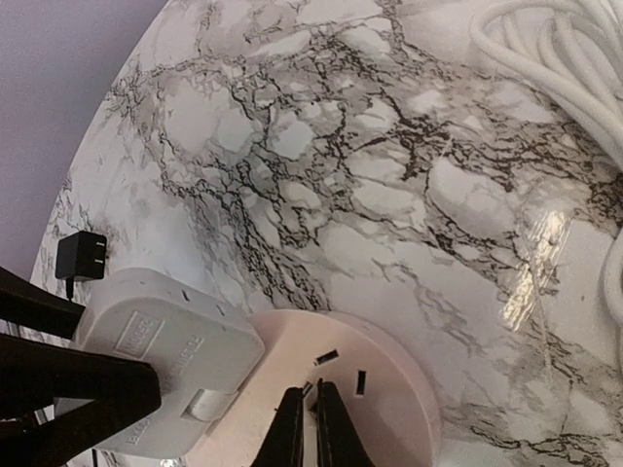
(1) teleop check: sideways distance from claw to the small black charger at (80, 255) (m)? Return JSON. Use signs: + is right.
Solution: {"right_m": -0.17}
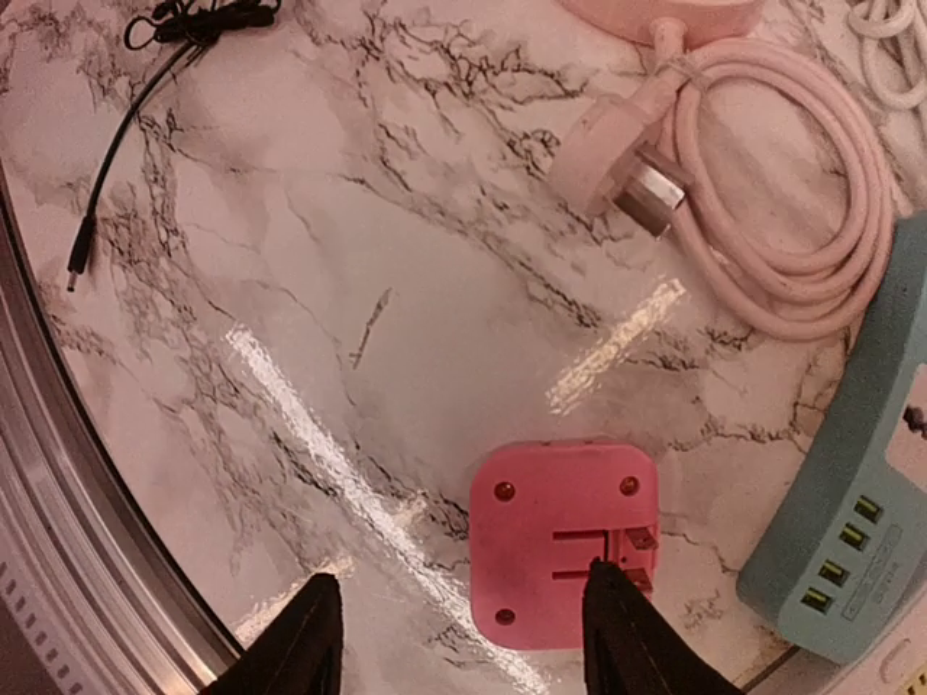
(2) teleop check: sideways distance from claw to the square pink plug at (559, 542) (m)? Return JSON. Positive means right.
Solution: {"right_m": 0.03}
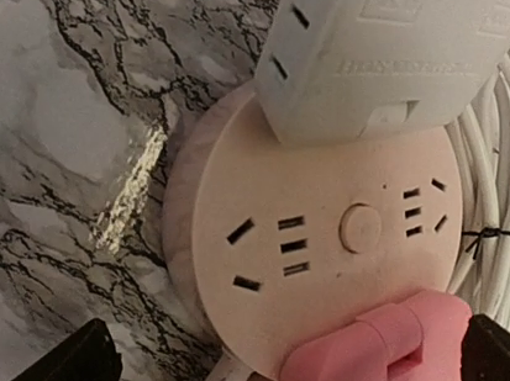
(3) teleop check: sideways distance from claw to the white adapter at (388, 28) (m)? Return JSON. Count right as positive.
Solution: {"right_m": 0.02}
